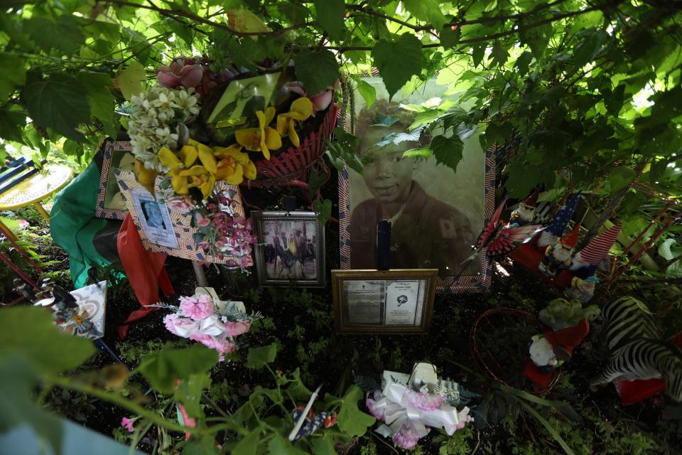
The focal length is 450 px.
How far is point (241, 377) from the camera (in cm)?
155.1
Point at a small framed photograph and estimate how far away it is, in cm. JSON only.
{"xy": [383, 300], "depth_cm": 154.7}
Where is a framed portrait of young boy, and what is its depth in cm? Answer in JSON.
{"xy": [415, 194], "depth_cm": 175.1}
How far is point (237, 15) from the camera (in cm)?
95.4
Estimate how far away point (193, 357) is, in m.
0.678
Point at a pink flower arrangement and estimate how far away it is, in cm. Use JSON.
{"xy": [208, 323], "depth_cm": 132.9}
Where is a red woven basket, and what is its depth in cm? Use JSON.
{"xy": [295, 156], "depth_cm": 110.6}
